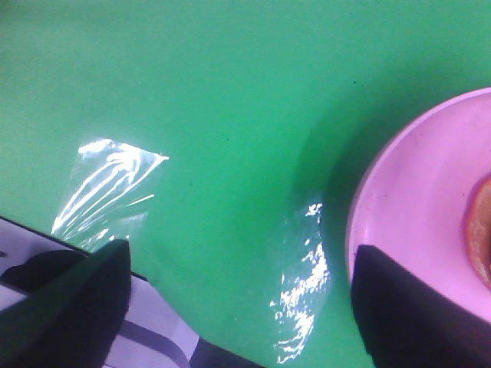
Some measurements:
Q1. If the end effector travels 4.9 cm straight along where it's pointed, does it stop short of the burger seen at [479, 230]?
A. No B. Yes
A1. B

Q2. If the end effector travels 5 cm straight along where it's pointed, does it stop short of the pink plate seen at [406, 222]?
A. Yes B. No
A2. A

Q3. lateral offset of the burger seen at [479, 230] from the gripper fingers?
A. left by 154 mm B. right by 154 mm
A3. B

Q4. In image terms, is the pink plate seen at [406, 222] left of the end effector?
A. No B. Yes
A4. A

